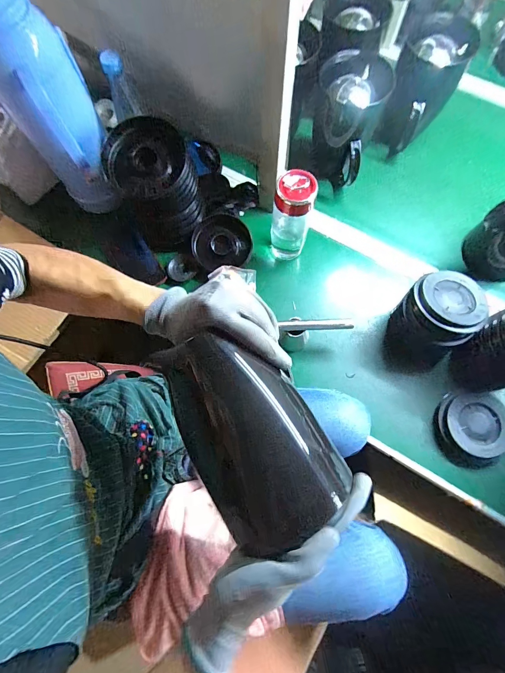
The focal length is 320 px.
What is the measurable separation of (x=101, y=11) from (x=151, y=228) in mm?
370

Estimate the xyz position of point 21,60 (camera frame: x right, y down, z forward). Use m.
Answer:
(-0.318, -0.377, 0.450)

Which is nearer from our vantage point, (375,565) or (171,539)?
(375,565)

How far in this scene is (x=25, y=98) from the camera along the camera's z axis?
0.488 meters

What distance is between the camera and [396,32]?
870 mm

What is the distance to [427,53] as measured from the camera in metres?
0.660

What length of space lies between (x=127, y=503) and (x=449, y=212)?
923 mm

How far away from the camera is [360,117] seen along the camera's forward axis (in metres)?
0.634

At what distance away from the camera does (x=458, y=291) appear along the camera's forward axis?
1.777 ft

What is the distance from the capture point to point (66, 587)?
0.826ft

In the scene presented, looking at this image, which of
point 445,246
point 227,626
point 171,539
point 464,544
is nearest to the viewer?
point 227,626

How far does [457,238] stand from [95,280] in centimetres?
82.8

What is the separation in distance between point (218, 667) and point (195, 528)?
22.2 cm

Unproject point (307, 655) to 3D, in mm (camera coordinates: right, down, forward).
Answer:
(84, 494, 460)

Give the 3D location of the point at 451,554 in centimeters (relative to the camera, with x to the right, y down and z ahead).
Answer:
(34.0, 37.6, 52.6)

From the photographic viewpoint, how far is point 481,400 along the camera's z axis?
547mm

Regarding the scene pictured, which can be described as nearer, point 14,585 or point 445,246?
point 14,585

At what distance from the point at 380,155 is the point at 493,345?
1.571 ft

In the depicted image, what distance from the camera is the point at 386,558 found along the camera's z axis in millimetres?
389

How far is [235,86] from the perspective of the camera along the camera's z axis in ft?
2.318

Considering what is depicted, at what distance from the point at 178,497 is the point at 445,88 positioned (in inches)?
36.43

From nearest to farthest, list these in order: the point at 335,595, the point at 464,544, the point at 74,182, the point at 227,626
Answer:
1. the point at 227,626
2. the point at 335,595
3. the point at 464,544
4. the point at 74,182
